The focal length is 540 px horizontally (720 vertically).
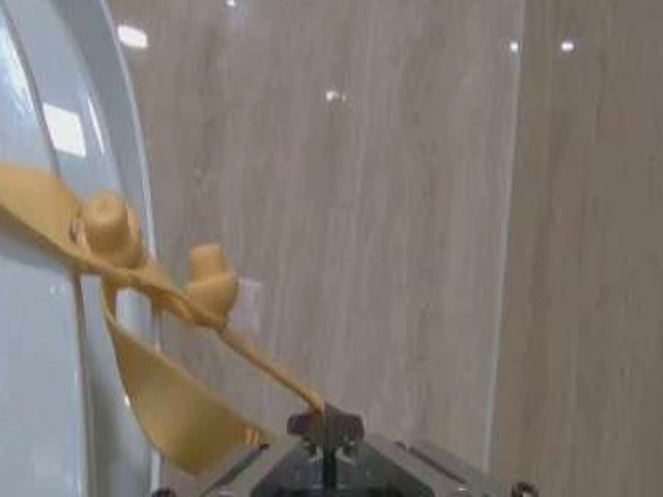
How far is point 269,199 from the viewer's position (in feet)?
1.560

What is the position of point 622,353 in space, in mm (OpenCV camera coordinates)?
(225, 62, 422)

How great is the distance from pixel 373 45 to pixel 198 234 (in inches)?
8.66

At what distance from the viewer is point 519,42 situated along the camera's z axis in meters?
0.569

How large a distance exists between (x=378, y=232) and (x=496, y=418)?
16.7 cm

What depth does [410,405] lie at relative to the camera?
18.79 inches

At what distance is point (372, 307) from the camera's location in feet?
1.584

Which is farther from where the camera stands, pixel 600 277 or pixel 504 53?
pixel 504 53

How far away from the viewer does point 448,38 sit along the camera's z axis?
1.798 ft

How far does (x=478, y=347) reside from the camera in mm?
502

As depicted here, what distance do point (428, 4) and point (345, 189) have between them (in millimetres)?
176

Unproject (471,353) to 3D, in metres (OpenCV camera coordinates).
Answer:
(0.129, 0.073, 0.499)

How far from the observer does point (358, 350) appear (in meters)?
0.474

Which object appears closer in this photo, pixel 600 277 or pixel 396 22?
pixel 600 277

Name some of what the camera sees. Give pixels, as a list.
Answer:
- yellow tie (151, 376)

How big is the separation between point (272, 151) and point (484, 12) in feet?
0.836

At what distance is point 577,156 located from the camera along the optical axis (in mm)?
511

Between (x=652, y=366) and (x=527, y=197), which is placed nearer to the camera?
(x=652, y=366)
